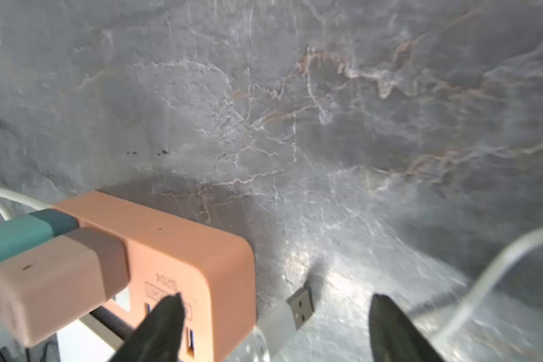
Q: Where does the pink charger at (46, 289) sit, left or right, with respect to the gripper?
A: Pretty sure it's left.
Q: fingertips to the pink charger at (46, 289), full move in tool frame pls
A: Shift 9.9 cm to the left, 2.4 cm down and 2.5 cm forward.
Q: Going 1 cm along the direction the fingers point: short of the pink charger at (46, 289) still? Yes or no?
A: Yes
